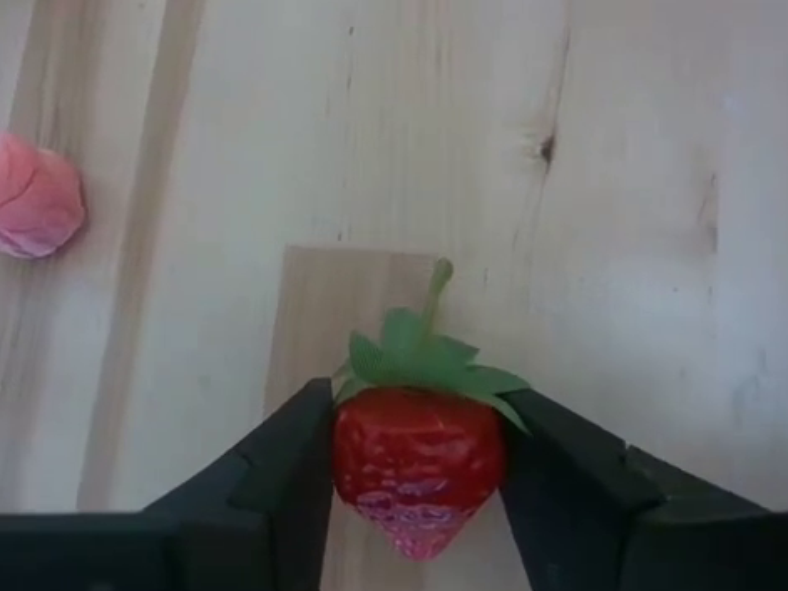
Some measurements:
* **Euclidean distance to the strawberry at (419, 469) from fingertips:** 0.025 meters
